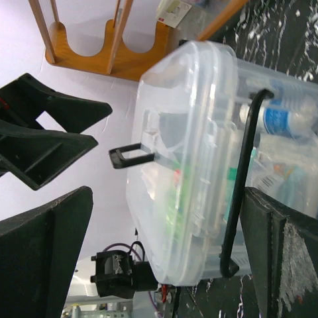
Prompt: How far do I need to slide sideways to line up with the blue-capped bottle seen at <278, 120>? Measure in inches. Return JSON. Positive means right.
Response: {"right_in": 2.8}

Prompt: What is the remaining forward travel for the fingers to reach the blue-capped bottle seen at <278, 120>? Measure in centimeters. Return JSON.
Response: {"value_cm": 4.0}

